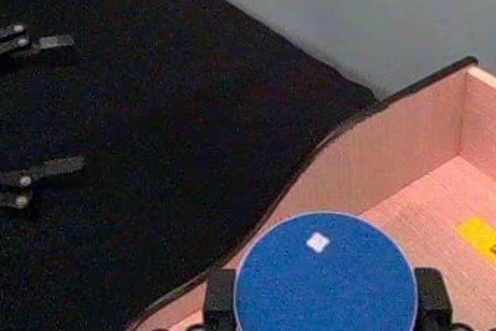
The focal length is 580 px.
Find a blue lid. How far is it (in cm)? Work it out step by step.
Pixel: (326, 302)
Endpoints: (234, 298), (417, 298)
Span in pixels = 417 - 234 = 183 px
Physical span ≈ 4.7 cm
Depth = focal length · physical span / span in pixels = 580 · 4.7 / 183 = 14.9 cm
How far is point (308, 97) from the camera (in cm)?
48.5
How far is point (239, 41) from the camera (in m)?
0.567
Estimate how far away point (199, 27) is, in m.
0.599
